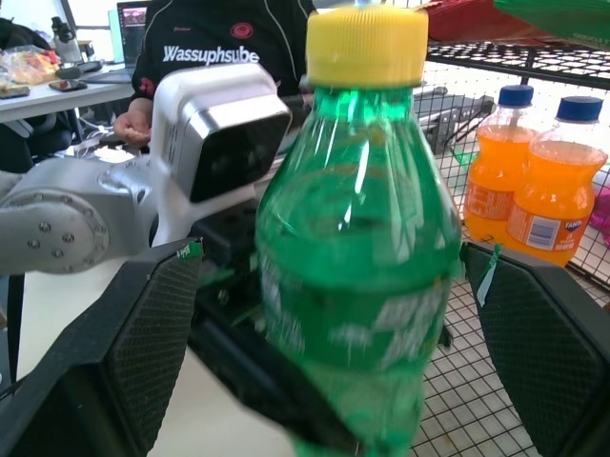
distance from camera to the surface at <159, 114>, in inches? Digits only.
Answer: 5.1
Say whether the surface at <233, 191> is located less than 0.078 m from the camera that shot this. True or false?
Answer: False
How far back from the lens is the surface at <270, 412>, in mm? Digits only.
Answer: 111
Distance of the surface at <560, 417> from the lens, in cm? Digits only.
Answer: 6.3
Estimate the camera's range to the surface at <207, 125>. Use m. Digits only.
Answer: 0.117
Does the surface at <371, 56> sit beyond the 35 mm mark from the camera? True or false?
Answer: True
